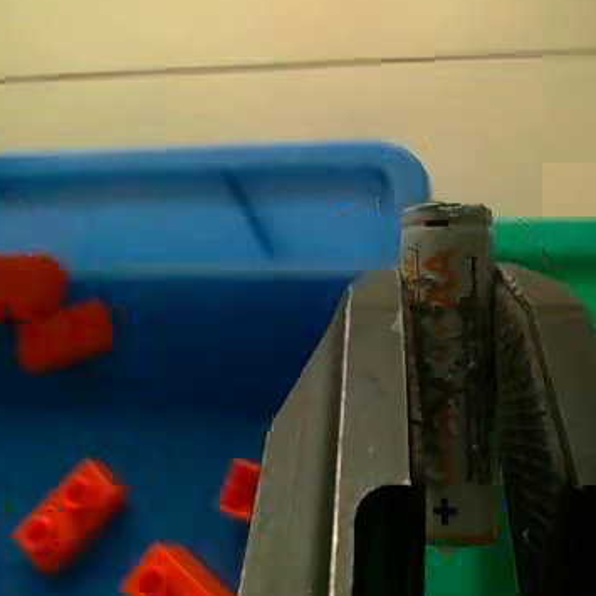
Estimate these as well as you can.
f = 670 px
Looking at the single-stud orange cube at <66, 521>, how wide is it?
Answer:
It's about 19 millimetres across.
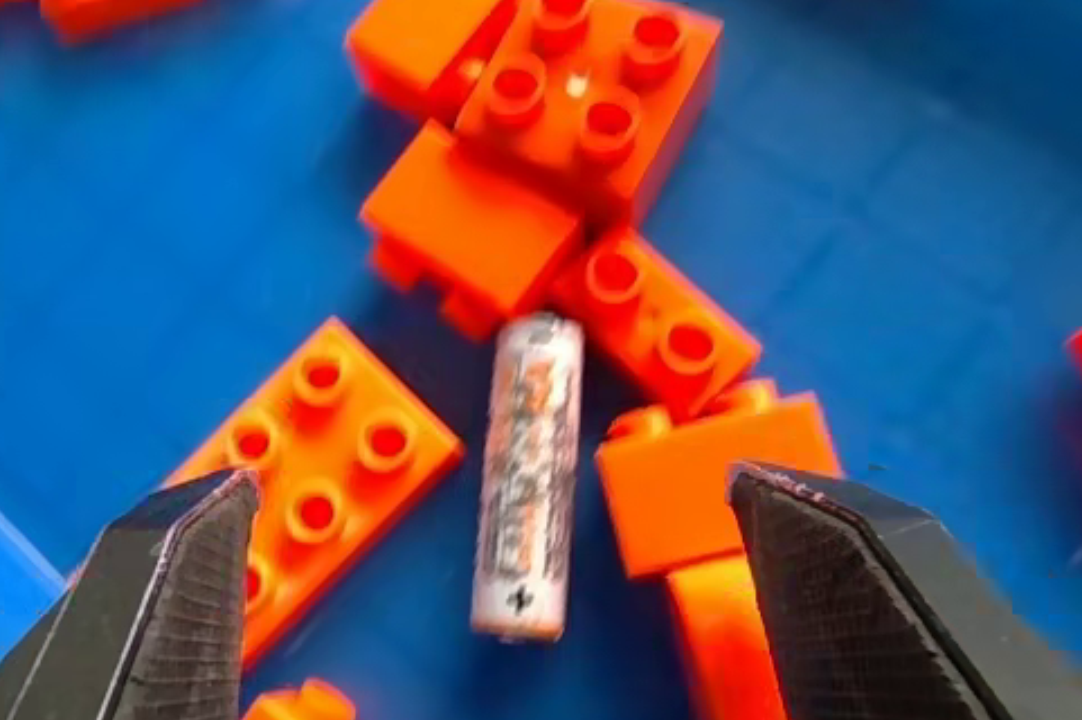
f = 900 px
Looking at the battery, how wide is it?
Answer:
It's about 13 millimetres across.
